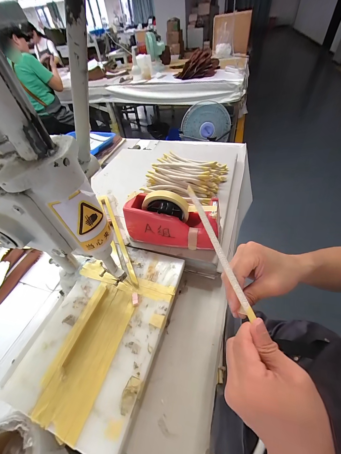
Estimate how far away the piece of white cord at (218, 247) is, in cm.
26.4
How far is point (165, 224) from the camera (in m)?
0.377
